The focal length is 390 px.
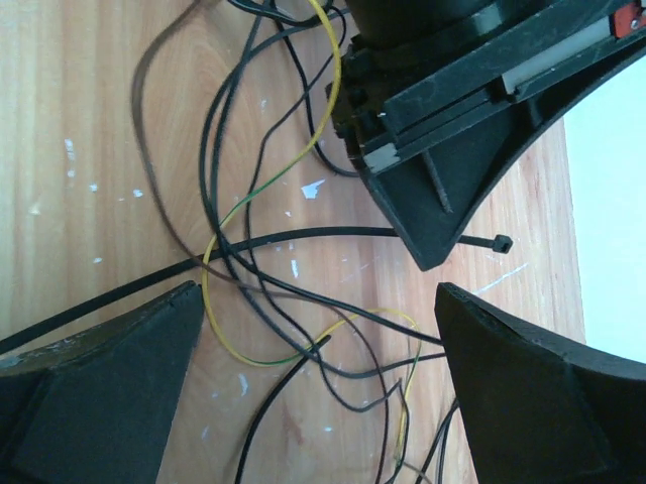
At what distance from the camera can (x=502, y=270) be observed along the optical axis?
35.5 cm

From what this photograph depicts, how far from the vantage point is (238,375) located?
0.165 m

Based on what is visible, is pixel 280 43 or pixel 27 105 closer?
pixel 27 105

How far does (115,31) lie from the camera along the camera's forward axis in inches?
5.59

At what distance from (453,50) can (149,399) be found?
0.418ft

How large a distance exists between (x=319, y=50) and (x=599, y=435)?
0.685 ft

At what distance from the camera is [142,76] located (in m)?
0.148

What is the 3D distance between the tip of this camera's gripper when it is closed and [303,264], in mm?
46

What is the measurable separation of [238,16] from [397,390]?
22.0 centimetres

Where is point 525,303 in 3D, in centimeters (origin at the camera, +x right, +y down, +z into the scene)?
(20.4, 6.3, 38.7)

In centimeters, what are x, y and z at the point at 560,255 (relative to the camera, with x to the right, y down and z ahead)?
(29.4, 2.0, 47.6)

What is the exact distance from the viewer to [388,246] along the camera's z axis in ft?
0.796

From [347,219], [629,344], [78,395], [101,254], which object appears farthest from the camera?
[629,344]

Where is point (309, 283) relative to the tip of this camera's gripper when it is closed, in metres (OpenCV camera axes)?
(0.001, 0.003, 0.047)

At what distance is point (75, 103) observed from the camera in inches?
5.17

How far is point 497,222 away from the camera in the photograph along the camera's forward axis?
35.7cm

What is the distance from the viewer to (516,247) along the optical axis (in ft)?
1.253

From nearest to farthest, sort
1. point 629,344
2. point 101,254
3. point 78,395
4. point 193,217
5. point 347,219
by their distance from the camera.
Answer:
point 78,395 < point 101,254 < point 193,217 < point 347,219 < point 629,344

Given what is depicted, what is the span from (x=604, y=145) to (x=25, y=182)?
630 millimetres

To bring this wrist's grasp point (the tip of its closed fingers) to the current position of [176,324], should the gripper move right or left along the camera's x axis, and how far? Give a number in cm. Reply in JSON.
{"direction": "left", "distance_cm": 3.9}

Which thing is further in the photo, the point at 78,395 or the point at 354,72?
the point at 354,72

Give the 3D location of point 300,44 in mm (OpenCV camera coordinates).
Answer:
(-10, -103, 206)

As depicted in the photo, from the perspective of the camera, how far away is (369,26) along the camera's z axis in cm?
12.1

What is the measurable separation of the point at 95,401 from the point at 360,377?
0.517 feet

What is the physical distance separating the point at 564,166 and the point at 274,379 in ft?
1.686

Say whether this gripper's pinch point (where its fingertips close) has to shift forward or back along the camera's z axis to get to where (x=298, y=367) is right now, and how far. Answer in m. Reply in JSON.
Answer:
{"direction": "forward", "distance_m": 0.036}

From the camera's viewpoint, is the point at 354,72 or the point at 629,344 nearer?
the point at 354,72
